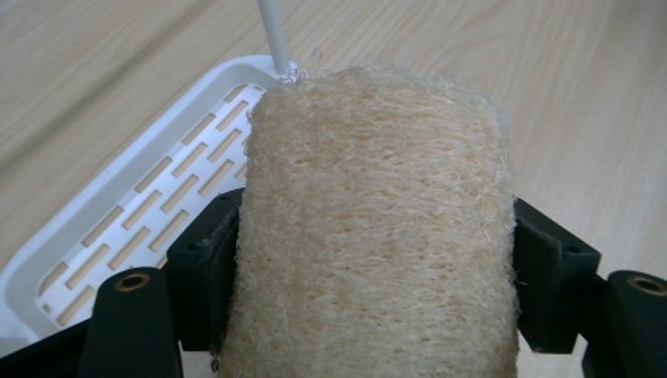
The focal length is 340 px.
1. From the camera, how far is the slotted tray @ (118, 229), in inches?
approximately 6.1 in
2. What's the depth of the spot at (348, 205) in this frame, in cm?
approximately 5.9 cm
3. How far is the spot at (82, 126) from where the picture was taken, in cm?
approximately 18.1 cm
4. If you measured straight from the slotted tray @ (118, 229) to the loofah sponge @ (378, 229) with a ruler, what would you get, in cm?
approximately 14.5 cm
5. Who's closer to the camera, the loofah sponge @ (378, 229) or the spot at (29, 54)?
the loofah sponge @ (378, 229)
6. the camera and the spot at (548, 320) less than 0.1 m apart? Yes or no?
yes
